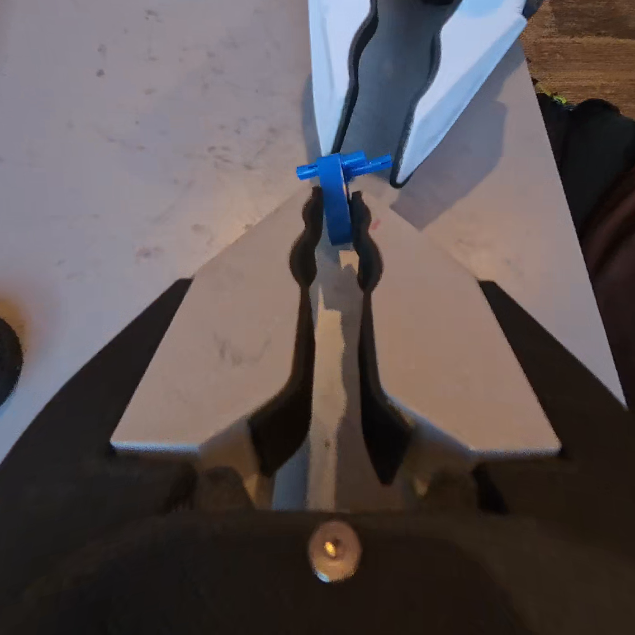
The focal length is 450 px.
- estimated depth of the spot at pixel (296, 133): 195 mm
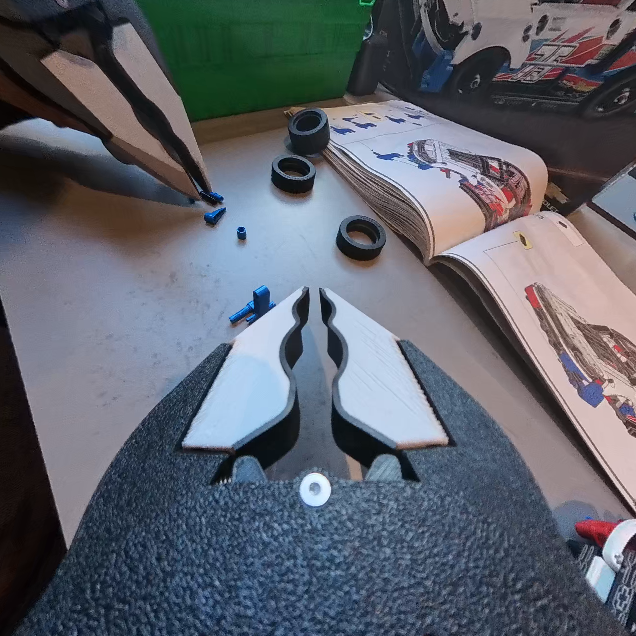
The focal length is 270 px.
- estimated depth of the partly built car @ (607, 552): 129 mm
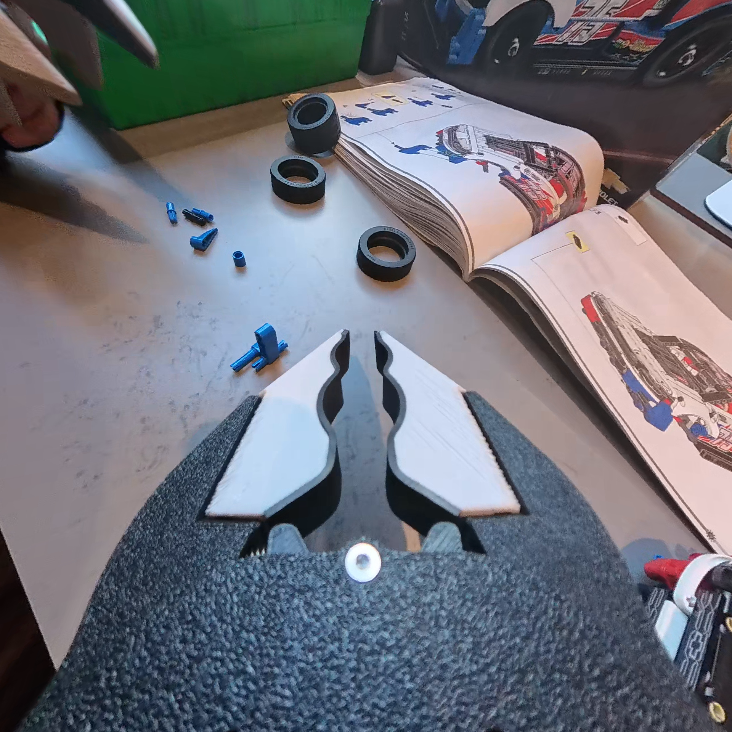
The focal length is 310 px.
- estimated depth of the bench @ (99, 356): 167 mm
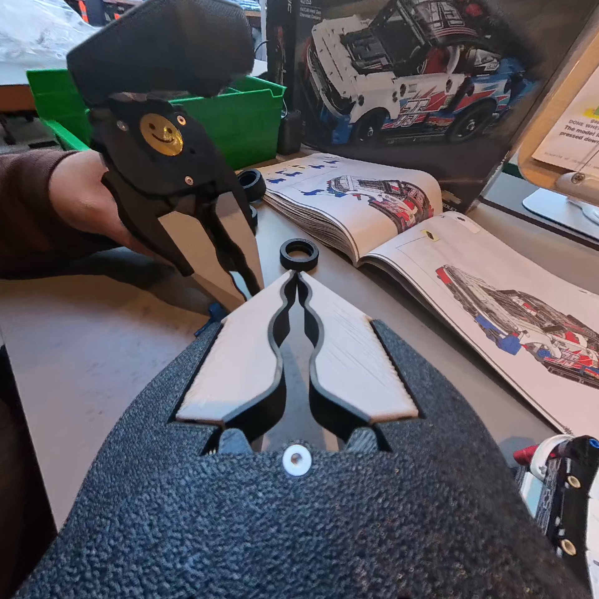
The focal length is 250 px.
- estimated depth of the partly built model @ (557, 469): 131 mm
